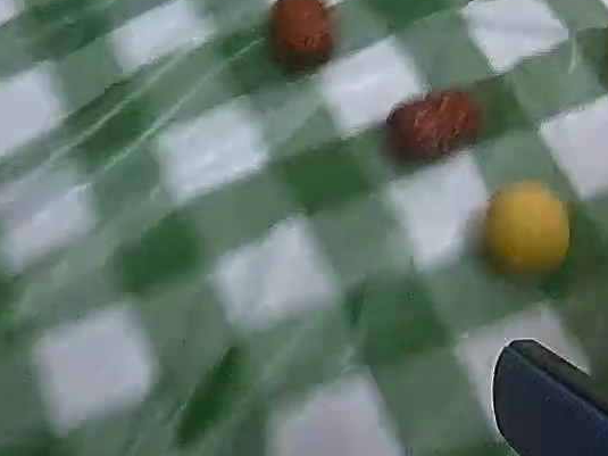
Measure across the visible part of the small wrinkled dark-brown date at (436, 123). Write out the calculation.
True size ≈ 3.3 cm
Edge pixels: (390, 143), (478, 106)
Size in the image = √((478 - 390)² + (143 - 106)²) = 95 px
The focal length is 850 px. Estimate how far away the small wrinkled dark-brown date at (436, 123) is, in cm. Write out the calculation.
Distance = focal length × true size / size in the image = 850 × 3.3 / 95 = 29.5 cm
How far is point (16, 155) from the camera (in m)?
0.296
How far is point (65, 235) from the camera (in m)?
0.276
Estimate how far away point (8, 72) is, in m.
0.318
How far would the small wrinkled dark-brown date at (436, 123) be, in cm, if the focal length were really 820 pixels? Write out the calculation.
Distance = focal length × true size / size in the image = 820 × 3.3 / 95 = 28.5 cm
